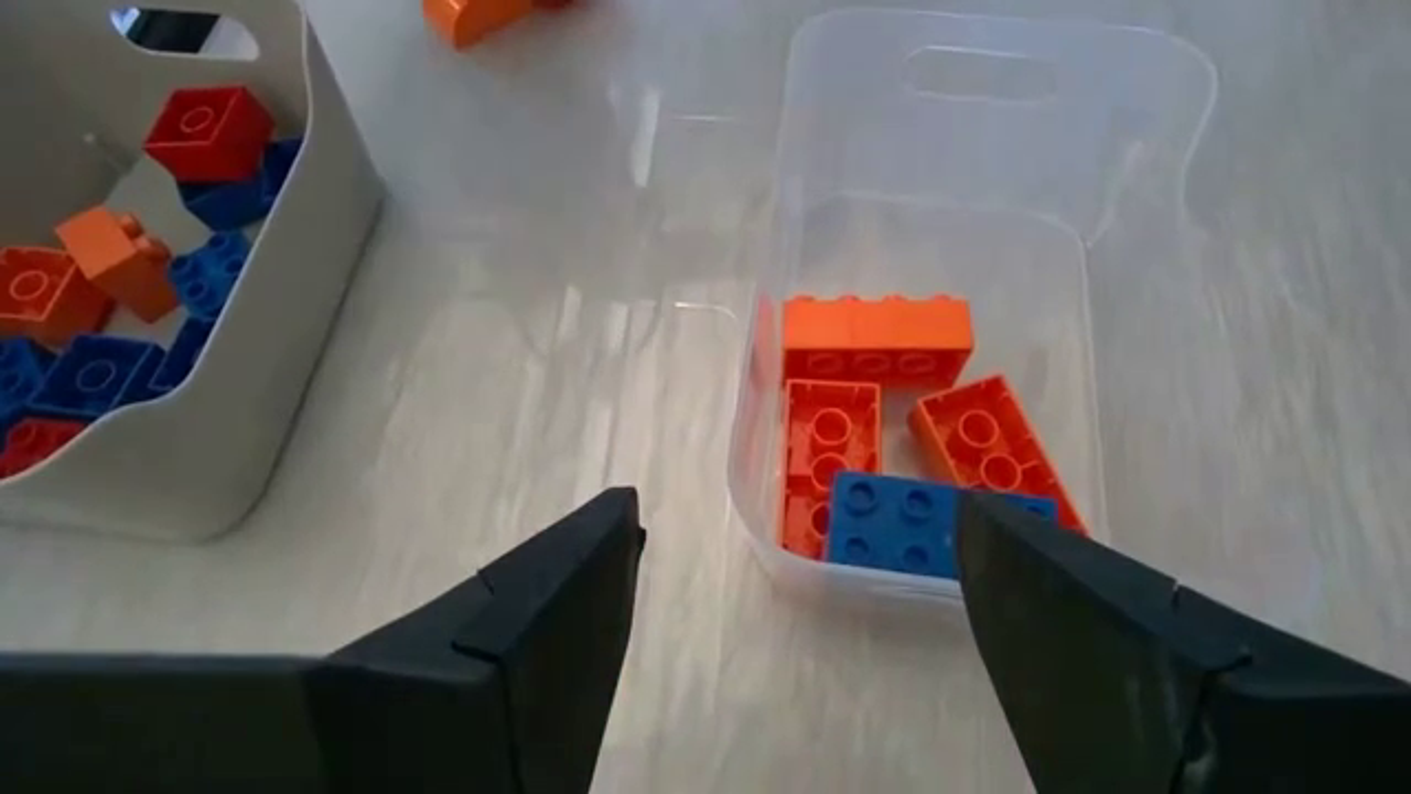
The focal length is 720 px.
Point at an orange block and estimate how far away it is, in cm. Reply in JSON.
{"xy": [120, 256], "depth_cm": 26.6}
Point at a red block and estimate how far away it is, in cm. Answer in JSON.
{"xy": [212, 129], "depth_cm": 27.4}
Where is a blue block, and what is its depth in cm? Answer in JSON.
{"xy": [203, 272], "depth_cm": 27.4}
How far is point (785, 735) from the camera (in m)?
0.223
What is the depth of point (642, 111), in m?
0.340
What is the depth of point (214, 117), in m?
0.275
